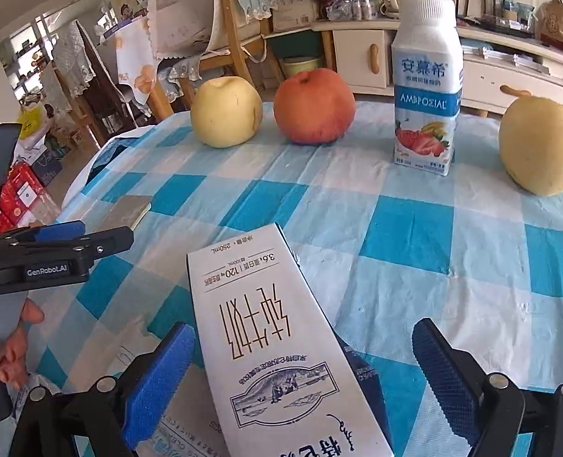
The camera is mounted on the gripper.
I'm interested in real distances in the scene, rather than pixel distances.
The spot at <180, 415> and the spot at <510, 365> are 17.3 centimeters apart.
The depth at the spot at <375, 392> is 8.7 centimeters.
The spot at <510, 365> sits 9.3 centimeters from the camera.
